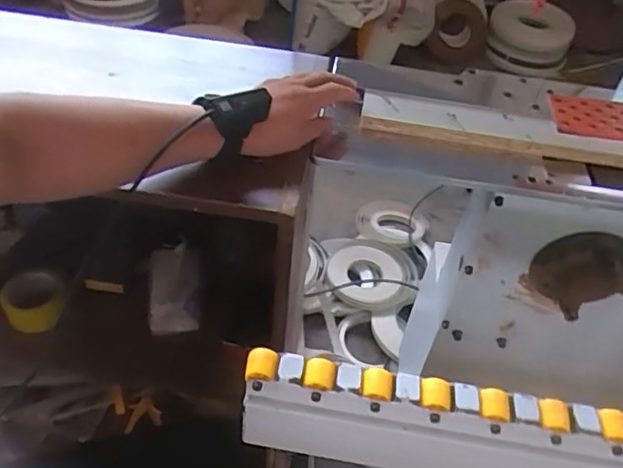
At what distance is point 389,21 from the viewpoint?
2677 mm

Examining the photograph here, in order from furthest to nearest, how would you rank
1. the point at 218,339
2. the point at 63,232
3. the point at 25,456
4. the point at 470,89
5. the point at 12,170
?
1. the point at 25,456
2. the point at 63,232
3. the point at 218,339
4. the point at 470,89
5. the point at 12,170

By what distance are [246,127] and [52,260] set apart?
2.122 ft

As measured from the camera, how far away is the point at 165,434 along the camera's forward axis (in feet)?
4.228

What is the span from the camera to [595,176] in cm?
77.8

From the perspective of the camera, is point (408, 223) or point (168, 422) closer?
point (168, 422)

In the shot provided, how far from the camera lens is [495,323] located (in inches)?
35.69

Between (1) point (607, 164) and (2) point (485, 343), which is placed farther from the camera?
(2) point (485, 343)

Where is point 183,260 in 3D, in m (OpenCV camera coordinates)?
(-0.232, 0.049, 1.041)

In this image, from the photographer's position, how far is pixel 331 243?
1.855 m

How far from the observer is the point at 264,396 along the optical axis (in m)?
0.500

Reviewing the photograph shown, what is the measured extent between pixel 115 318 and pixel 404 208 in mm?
1191

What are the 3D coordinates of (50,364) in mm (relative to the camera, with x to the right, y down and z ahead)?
(-486, 243, 1071)

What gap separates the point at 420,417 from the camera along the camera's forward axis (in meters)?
0.493

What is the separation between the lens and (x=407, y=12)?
2552 millimetres

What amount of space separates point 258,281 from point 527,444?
0.582m

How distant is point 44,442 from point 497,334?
0.978 meters

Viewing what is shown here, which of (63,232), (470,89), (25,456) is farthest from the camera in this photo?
(25,456)

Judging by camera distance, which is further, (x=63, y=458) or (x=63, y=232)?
(x=63, y=458)

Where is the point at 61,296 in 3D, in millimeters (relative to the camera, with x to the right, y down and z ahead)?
(-430, 107, 990)

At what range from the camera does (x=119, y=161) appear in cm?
58.8

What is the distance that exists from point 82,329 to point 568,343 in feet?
2.735

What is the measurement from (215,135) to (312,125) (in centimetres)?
16.8
